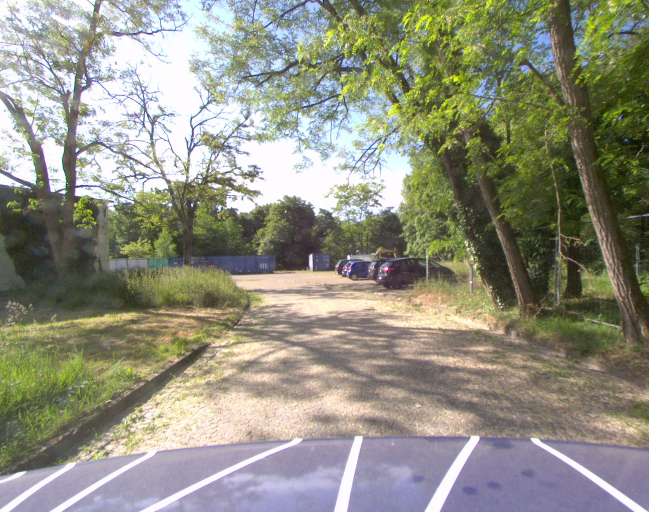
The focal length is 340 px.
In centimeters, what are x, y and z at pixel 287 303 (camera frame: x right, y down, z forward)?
(-149, 205, 1512)

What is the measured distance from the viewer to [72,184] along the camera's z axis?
14.2 meters

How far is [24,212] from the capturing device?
16.3m

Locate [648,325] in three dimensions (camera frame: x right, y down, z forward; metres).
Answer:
(4.17, 0.89, 3.95)

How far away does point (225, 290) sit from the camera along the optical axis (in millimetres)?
14133

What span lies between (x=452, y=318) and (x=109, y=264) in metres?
22.1

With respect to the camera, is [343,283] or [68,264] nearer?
[68,264]

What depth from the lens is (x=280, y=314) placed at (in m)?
11.8

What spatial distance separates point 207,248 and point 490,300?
231 ft

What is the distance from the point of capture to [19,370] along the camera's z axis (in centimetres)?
407

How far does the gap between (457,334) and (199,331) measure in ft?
20.7

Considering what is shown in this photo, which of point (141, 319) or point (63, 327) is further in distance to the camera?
point (141, 319)

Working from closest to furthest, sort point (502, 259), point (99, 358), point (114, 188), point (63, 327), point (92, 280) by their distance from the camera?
point (99, 358) → point (502, 259) → point (63, 327) → point (92, 280) → point (114, 188)

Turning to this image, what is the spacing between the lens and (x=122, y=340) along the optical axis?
776cm

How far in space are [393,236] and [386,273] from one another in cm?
4258

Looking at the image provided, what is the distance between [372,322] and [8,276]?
1549 cm

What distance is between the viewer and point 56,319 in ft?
38.6

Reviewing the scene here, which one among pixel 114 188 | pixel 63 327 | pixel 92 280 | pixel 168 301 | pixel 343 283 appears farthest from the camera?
pixel 343 283

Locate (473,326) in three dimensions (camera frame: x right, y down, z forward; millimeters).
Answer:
(3698, 1717, 8021)

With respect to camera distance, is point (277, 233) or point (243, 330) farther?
point (277, 233)

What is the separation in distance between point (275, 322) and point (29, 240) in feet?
43.2

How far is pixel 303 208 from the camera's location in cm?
6428

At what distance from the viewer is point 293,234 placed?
6550 centimetres
